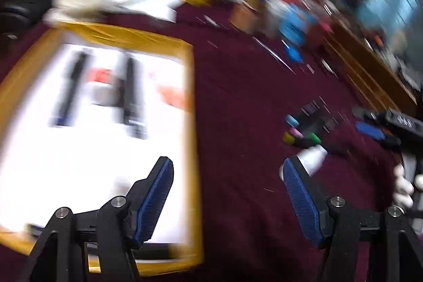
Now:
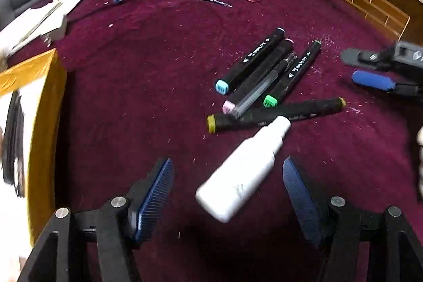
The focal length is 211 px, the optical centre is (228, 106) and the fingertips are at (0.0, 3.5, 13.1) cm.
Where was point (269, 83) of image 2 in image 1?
[315, 127]
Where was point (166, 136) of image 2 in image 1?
[259, 135]
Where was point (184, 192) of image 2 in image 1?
[272, 168]
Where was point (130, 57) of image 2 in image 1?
[231, 76]
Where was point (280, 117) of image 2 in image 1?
[321, 146]
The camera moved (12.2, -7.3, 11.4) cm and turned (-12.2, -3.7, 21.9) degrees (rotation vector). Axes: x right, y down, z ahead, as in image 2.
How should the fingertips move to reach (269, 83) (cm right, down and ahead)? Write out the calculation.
Same point in image 1: (315, 127)
Lens distortion: too large to triangulate
Estimated depth ≈ 21.5 cm
Right of the camera = (x - centre x) · depth / focal length = (269 - 228) · 21.5 / 211 = 4.2 cm
Down from the camera = (y - centre y) · depth / focal length = (83 - 106) · 21.5 / 211 = -2.3 cm
From the fingertips = (right, down, depth) - fingertips = (4.2, -2.3, 21.5) - (0.0, 3.5, 13.1) = (4.2, -5.8, 8.4) cm
Between the fingers? no
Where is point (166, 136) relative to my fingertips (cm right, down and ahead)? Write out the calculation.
Same point in image 1: (259, 135)
Lens distortion: small
With the camera's turn undone = (259, 135) rotated by (12.2, 3.7, -21.9) degrees = (273, 75)
Parallax in x = 273 - 166 = 107 px
Pixels from centre = 273 - 228 = 45 px
Depth = (focal length · move right - pixels from centre · move ahead) / parallax = (211 · 12.2 - 45 · 11.4) / 107 = (2574.2 - 513) / 107 = 2061.2 / 107 = 19.3 cm
Right of the camera ≈ -5.9 cm
Down from the camera ≈ 2.9 cm
From the fingertips = (right, down, depth) - fingertips = (-5.9, 2.9, 19.3) - (0.0, 3.5, 13.1) = (-5.9, -0.6, 6.2) cm
Between the fingers? no
